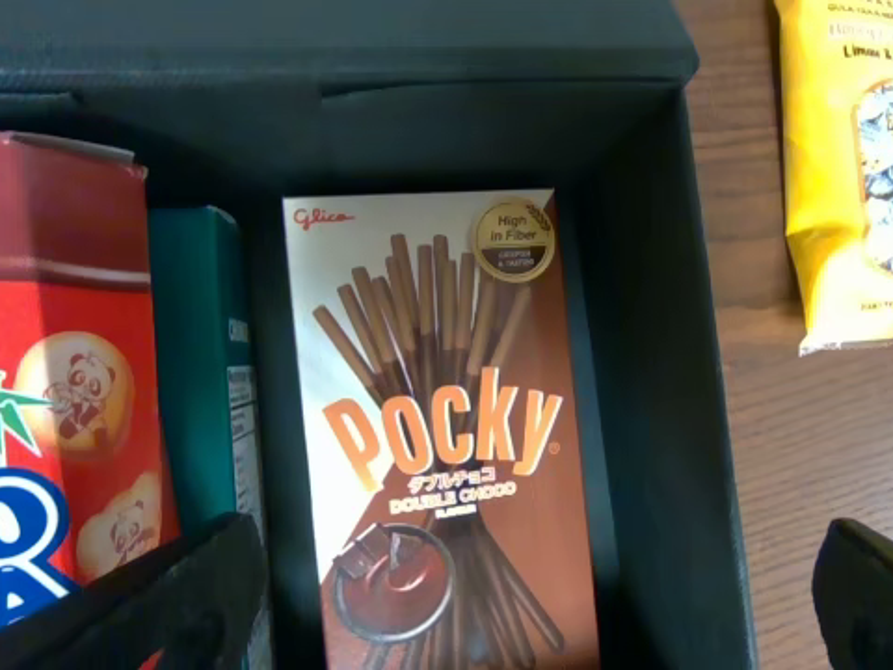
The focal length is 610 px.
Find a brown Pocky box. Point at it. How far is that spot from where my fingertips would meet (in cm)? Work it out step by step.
Where the fingertips would meet: at (528, 549), depth: about 9.5 cm
Brown Pocky box: at (438, 440), depth: about 16.7 cm
Ahead = object depth - fingertip depth = 16.7 - 9.5 = 7.2 cm
Right of the fingertips: about -2.6 cm
Down from the fingertips: about -0.5 cm
Straight-line distance = sqrt(ahead^2 + right^2 + down^2) = sqrt(7.2^2 + (-2.6)^2 + (-0.5)^2) = 7.7 cm
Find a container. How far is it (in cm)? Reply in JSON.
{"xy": [652, 280], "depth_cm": 15.2}
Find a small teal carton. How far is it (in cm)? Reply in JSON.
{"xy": [196, 373], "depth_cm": 13.9}
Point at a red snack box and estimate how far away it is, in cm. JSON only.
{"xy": [39, 373], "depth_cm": 9.1}
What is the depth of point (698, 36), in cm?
22.4
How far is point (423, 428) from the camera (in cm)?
16.6
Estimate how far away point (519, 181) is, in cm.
17.9
